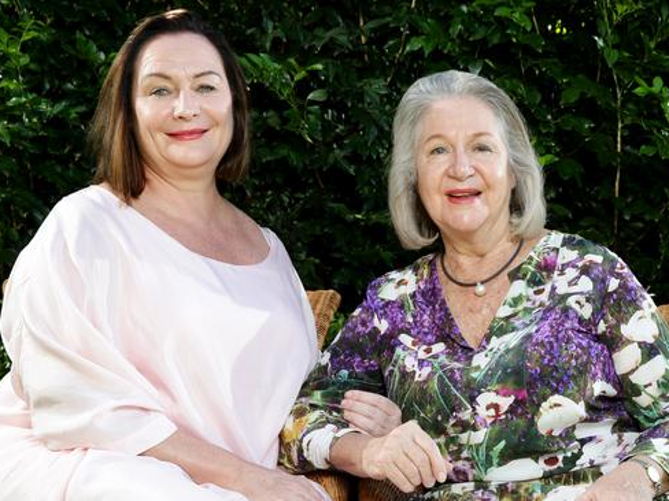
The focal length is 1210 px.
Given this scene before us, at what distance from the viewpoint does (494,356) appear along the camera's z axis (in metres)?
2.81

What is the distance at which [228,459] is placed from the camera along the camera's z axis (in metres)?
2.72

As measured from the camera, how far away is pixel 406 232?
3.19 m

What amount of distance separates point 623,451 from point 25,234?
2252 millimetres

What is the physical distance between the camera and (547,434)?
275cm

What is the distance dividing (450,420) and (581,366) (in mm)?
329

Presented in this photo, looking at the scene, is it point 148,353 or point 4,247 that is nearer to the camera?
point 148,353

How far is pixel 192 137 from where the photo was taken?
2938 millimetres

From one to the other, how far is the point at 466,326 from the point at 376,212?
1.17m

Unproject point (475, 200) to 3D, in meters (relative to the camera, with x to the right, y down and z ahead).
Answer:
(0.34, -0.12, 2.92)

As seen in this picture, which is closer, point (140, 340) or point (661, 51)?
point (140, 340)

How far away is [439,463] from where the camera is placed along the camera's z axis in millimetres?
2611

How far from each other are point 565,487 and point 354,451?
19.3 inches

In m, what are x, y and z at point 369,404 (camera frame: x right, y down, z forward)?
(0.08, 0.37, 2.91)

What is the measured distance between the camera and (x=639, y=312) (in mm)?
2739

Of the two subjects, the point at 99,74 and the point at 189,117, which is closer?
the point at 189,117

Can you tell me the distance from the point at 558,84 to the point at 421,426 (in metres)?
1.68

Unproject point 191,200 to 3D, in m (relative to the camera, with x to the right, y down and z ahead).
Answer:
(-0.36, -0.12, 3.03)

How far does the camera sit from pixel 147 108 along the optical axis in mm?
2937

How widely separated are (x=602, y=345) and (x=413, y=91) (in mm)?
795

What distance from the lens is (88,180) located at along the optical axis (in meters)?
4.08
